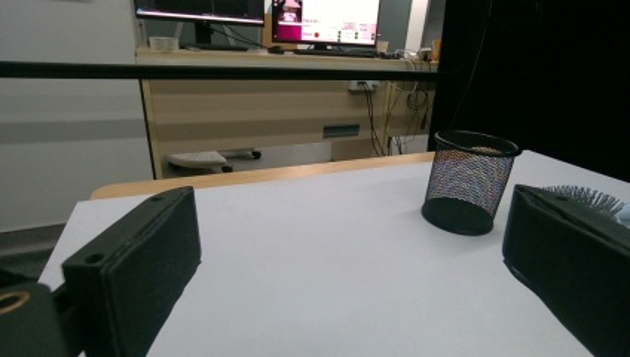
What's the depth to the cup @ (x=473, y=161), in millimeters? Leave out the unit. 326
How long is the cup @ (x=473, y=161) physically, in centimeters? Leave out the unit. 12.4
